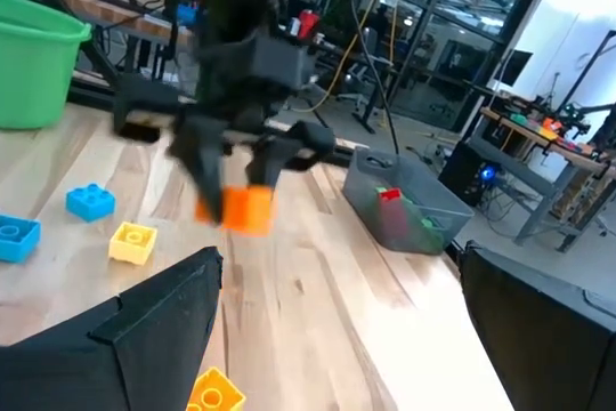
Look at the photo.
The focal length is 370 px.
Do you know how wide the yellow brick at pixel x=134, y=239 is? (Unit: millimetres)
About 35mm
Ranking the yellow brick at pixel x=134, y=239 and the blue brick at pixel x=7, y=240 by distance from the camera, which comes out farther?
The yellow brick
